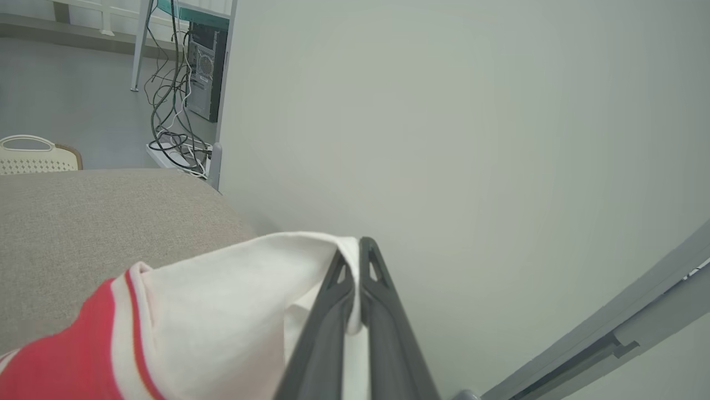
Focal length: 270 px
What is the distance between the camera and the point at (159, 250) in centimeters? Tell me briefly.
Its depth is about 32.6 centimetres.
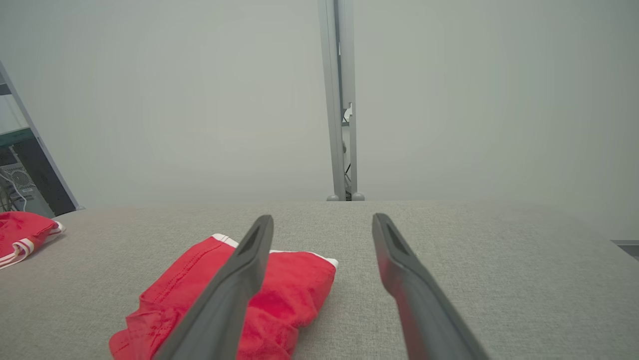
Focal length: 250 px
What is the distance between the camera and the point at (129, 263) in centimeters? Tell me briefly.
Its depth is about 32.1 centimetres.
